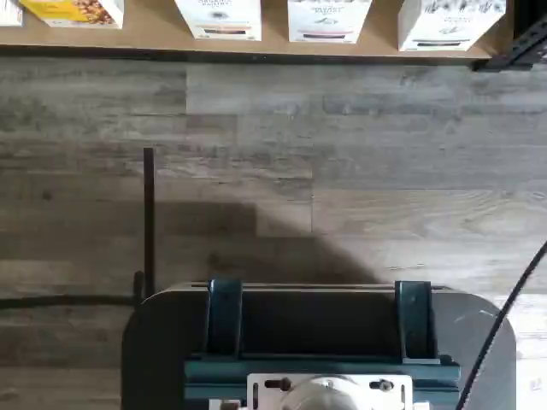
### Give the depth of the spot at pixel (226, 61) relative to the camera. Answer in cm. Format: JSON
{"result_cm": 99.5}

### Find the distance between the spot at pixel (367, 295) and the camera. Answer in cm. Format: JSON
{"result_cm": 65.9}

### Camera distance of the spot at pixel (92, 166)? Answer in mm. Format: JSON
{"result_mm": 1003}

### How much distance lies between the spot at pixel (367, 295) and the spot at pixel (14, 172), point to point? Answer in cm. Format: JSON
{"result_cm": 74.2}

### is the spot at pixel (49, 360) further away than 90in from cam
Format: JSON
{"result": false}

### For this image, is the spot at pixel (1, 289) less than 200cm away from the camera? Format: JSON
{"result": true}

